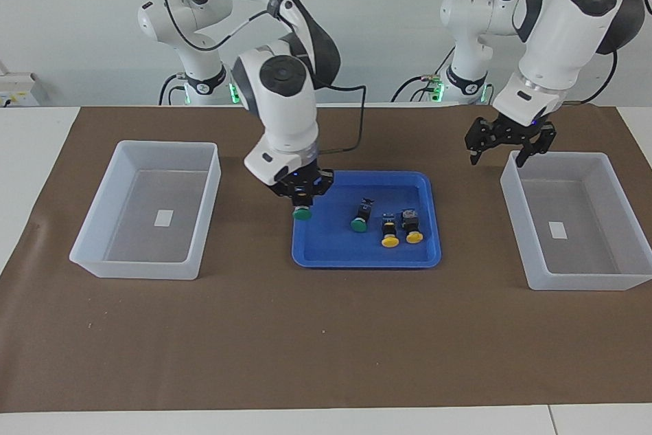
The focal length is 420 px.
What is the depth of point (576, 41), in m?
0.565
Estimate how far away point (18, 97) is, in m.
1.856
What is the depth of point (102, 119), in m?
1.198
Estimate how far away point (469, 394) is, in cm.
79.6
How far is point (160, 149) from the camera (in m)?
1.043
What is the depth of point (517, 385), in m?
0.807
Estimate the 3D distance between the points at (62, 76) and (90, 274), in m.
1.368
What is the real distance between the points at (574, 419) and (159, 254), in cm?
90.2
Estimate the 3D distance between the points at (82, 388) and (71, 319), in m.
0.147
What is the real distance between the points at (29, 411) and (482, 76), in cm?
136.1
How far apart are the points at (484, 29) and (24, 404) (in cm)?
132.8
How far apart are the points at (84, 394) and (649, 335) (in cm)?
112.5
